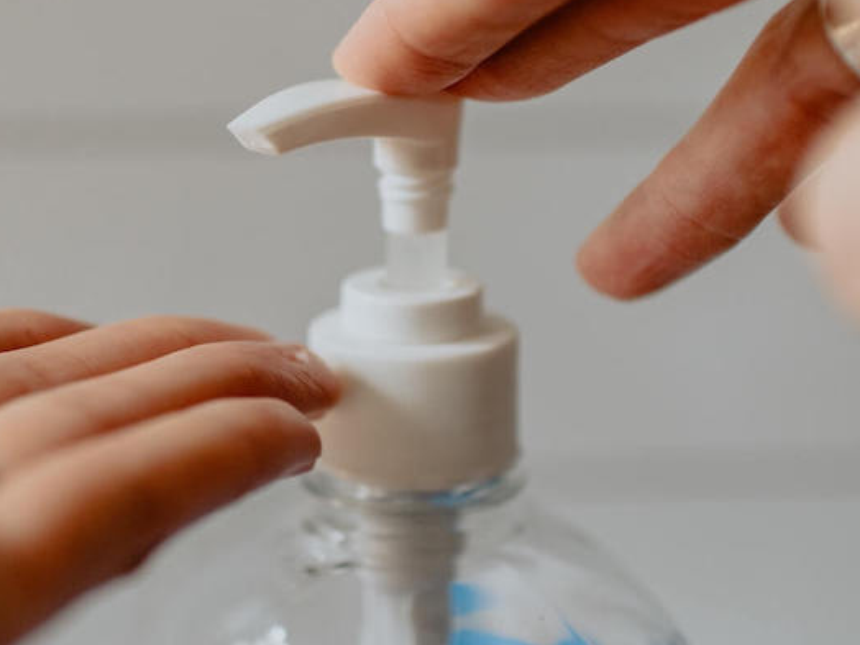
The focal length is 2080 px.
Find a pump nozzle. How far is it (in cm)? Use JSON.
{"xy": [394, 158], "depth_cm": 29.3}
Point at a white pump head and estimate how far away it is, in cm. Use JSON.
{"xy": [402, 304], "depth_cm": 29.6}
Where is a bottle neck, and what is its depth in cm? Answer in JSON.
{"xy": [412, 526], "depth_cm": 31.0}
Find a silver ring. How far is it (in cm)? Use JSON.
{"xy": [842, 30], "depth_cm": 28.1}
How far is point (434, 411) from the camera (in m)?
0.294
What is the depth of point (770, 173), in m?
0.300
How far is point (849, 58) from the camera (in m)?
0.282
